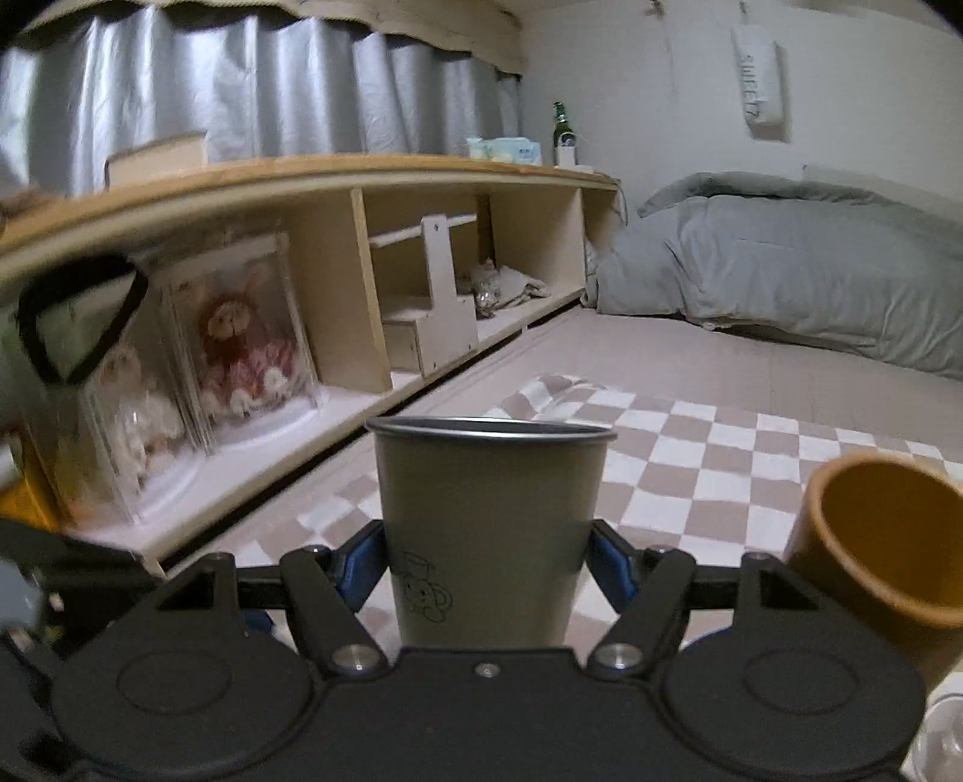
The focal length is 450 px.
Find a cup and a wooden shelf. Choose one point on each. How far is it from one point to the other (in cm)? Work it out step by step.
Cup: pixel (487, 512), depth ≈ 10.0 cm
Wooden shelf: pixel (360, 253), depth ≈ 46.1 cm
Offset across the image ≈ 24.9 cm
Depth offset = 46.1 - 10.0 = 36.1 cm
Total distance = √(offset across the image² + depth offset²) = √(24.9² + 36.1²) = 43.9 cm
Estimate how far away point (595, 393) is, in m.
0.434
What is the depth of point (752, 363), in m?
0.682
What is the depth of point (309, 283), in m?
0.510
